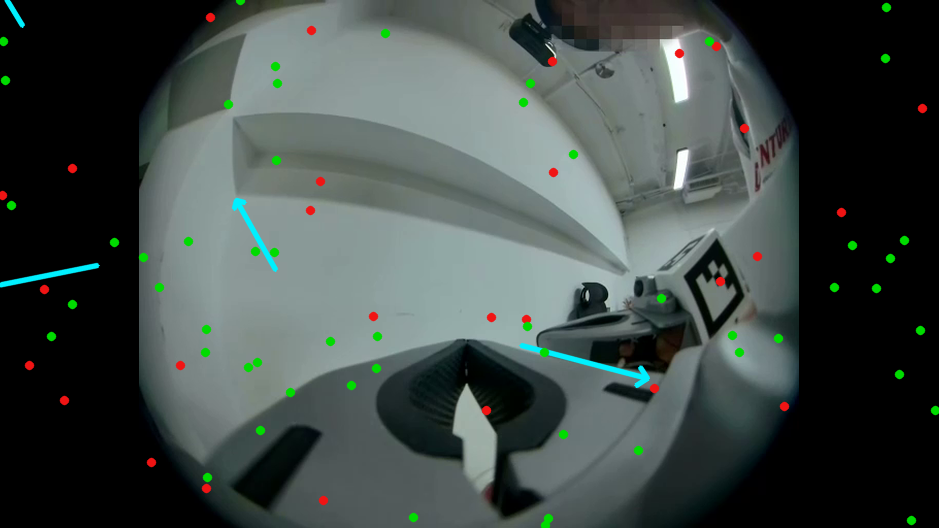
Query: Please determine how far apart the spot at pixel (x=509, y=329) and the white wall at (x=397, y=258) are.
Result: roughly 19 inches
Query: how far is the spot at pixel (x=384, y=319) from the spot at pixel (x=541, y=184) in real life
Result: roughly 29 inches
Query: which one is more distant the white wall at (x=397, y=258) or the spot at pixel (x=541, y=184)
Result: the spot at pixel (x=541, y=184)
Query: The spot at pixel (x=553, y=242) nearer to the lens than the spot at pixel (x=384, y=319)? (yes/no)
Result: no
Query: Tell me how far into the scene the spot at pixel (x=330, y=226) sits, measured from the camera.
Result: roughly 12 inches
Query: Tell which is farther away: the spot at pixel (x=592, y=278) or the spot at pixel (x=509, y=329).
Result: the spot at pixel (x=592, y=278)
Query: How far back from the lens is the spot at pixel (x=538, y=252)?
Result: roughly 30 inches
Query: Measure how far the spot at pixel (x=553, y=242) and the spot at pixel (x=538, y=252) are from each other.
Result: roughly 7 inches
